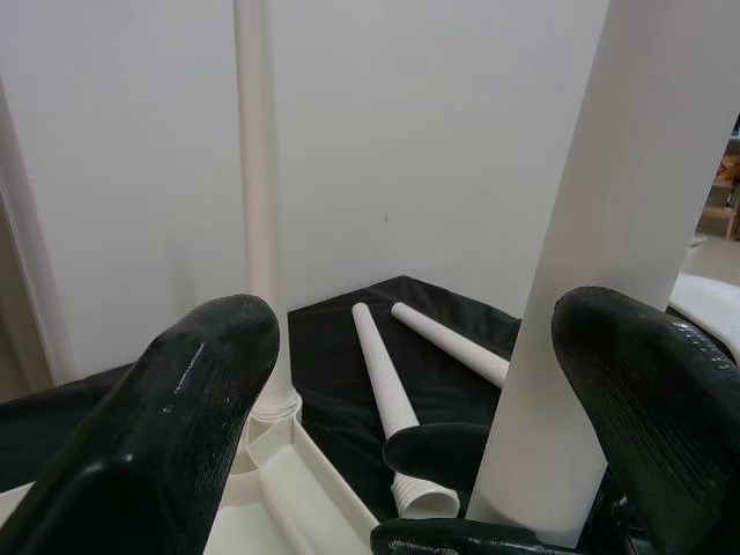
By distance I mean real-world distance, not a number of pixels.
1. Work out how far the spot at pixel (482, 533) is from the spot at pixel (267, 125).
Approximately 12.2 inches.
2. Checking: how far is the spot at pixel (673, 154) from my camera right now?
Approximately 4.0 inches.
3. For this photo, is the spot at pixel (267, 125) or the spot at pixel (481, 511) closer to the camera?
The spot at pixel (481, 511).
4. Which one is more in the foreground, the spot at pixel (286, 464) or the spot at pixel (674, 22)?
The spot at pixel (674, 22).
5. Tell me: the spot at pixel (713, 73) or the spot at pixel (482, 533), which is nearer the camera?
The spot at pixel (713, 73).
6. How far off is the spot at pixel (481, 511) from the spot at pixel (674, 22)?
Approximately 5.9 inches.
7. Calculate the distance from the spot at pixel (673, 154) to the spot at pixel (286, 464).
Approximately 14.9 inches.
